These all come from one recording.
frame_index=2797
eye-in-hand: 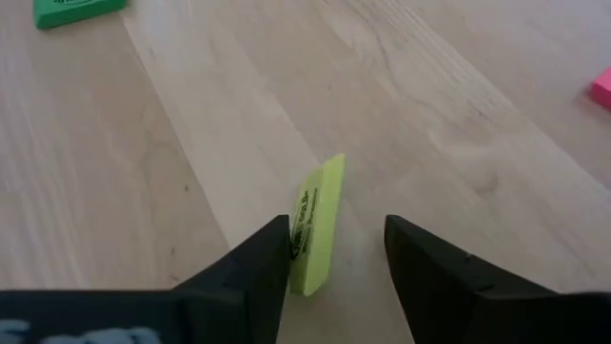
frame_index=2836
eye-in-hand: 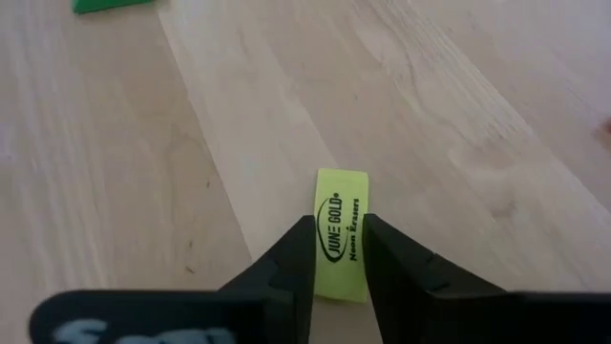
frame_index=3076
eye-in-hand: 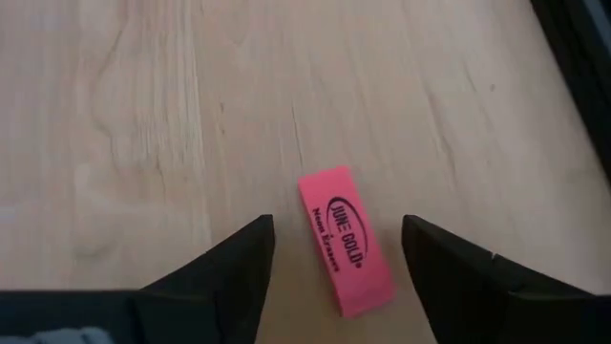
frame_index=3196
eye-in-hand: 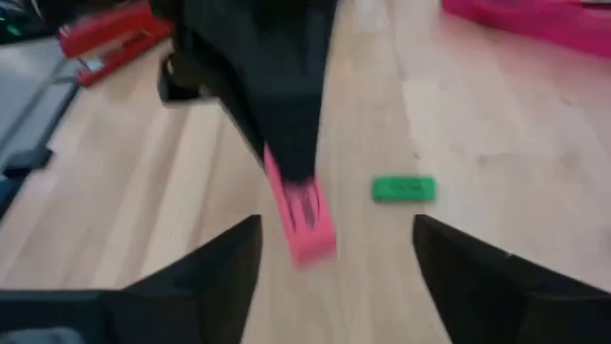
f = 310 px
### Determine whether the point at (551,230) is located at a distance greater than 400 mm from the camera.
No.

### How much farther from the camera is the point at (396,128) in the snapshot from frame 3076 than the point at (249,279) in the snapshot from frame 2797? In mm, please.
62 mm.

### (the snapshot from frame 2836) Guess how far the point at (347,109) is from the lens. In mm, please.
About 144 mm.

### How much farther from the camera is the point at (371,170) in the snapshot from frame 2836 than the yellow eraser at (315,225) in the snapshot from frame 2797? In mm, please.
34 mm.

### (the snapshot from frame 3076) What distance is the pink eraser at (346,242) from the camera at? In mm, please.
About 105 mm.

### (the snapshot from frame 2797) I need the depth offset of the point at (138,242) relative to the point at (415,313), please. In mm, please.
About 30 mm.

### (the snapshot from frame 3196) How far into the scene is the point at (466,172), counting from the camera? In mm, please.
About 248 mm.

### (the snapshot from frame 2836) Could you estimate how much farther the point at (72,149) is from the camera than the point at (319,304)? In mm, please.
About 21 mm.

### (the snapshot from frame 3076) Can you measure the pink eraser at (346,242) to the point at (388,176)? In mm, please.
About 32 mm.

